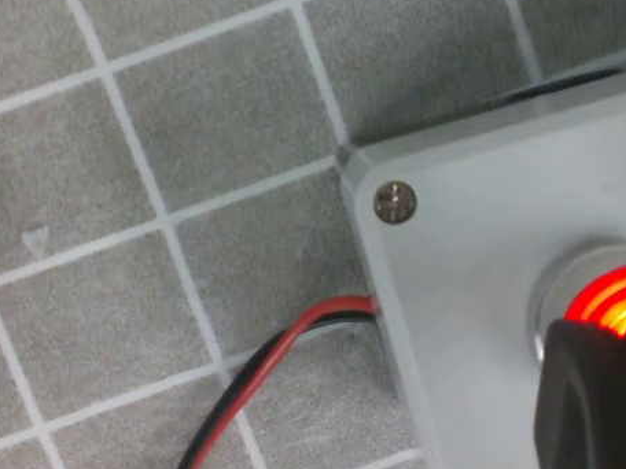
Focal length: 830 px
Q: The spot at pixel (96, 250) is further than the spot at pixel (615, 121) by how much? (Unit: m) Round it.
A: 0.07 metres
Q: Please tell me the depth of the spot at pixel (478, 255) as seen from the camera. (Unit: m) Round it.
A: 0.14 metres
Q: How far is the spot at pixel (19, 320) away from the spot at pixel (478, 255)? (Unit: m) Round it.
A: 0.12 metres
Q: For this image, determine the depth of the spot at pixel (209, 464). (Unit: m) Round it.
A: 0.21 metres
Q: Kindly provide the distance between the spot at pixel (514, 464) and the spot at pixel (96, 250). (Unit: m) Round it.
A: 0.11 metres
